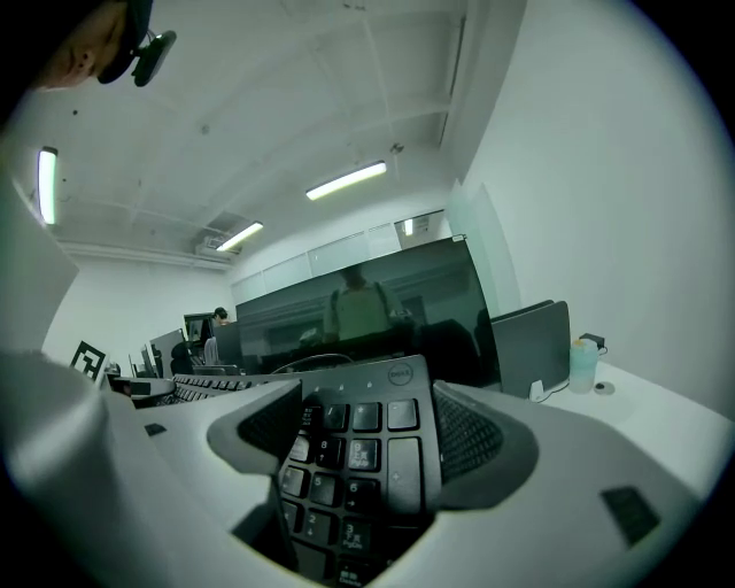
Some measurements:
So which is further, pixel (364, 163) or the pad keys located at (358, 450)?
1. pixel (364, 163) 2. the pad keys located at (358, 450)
1

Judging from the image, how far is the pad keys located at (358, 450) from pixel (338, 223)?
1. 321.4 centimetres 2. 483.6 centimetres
1

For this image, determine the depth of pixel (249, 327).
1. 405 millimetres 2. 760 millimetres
1

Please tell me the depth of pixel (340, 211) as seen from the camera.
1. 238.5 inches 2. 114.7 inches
2

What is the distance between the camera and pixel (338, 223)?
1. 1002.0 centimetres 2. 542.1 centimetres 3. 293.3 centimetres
3

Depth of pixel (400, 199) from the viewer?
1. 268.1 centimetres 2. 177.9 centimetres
1

